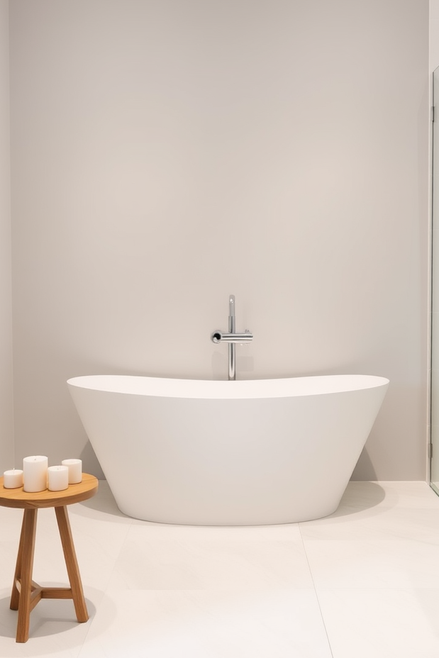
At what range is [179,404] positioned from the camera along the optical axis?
10.6ft

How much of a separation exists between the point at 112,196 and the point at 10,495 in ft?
6.86

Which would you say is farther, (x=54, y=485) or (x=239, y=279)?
(x=239, y=279)

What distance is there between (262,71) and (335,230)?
0.91 metres

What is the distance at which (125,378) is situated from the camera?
3944 millimetres

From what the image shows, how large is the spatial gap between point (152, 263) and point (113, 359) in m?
0.55

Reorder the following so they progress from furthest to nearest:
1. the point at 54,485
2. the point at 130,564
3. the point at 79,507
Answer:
the point at 79,507
the point at 130,564
the point at 54,485

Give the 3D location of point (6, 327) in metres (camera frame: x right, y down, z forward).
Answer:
(-1.11, -0.01, 3.94)

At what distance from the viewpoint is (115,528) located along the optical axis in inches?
132

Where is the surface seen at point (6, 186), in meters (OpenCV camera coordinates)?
(-1.11, -0.74, 3.95)

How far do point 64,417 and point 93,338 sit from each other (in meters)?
0.45

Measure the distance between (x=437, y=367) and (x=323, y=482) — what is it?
0.94 m

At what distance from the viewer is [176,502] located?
132 inches

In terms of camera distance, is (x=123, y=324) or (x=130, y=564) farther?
(x=123, y=324)

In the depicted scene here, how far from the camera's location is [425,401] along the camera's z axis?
4.02 meters

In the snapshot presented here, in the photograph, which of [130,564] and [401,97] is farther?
[401,97]

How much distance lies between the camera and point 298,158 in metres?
3.98

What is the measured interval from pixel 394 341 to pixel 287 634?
204cm

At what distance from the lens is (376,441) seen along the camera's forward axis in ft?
13.2

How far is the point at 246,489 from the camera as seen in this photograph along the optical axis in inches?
131

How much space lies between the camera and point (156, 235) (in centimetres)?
402

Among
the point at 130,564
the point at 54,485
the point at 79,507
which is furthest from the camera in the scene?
the point at 79,507

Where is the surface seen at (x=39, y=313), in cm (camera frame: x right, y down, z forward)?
(-96, -8, 403)
